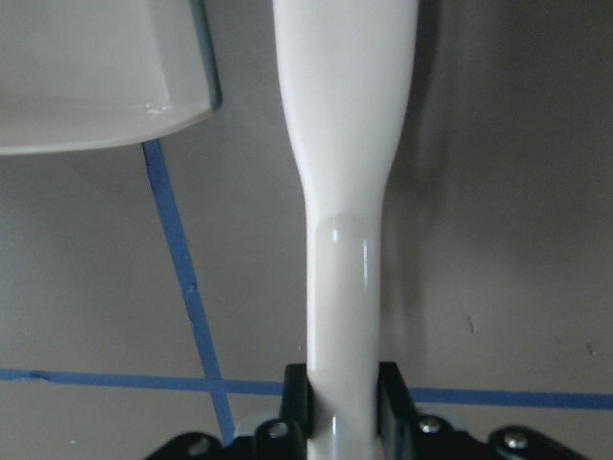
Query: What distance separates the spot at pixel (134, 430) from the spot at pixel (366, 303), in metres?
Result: 0.223 metres.
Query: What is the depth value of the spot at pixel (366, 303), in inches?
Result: 5.4 inches.
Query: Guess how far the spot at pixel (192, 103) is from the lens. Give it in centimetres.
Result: 18.5 centimetres.
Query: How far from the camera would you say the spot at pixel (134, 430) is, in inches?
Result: 11.1 inches.
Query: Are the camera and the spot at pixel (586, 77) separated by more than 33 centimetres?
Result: Nope.
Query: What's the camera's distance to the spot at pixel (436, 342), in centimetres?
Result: 21.5 centimetres.
